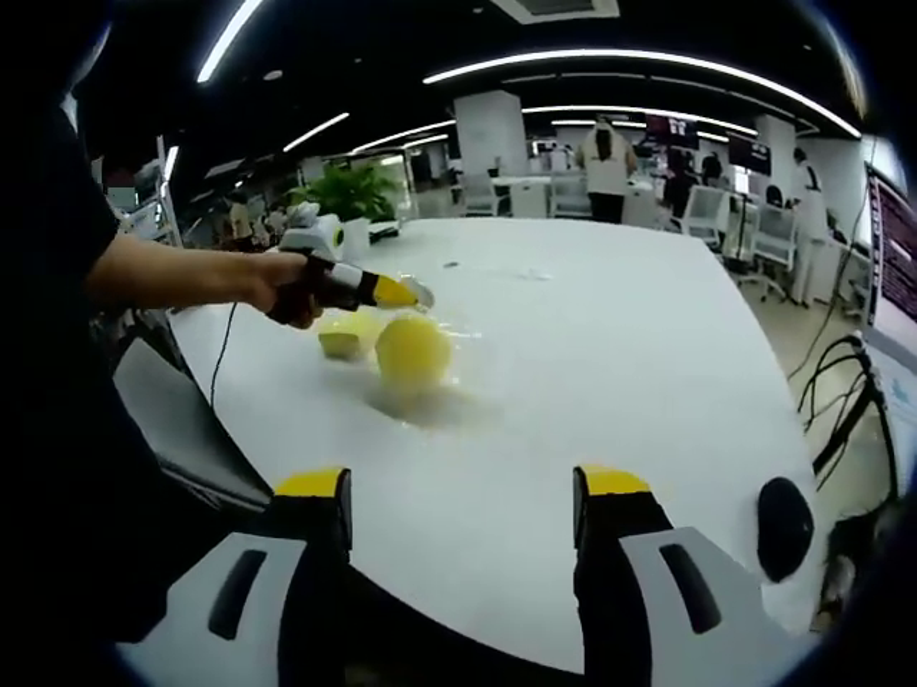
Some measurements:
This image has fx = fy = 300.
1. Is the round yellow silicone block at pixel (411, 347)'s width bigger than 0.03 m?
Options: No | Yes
Yes
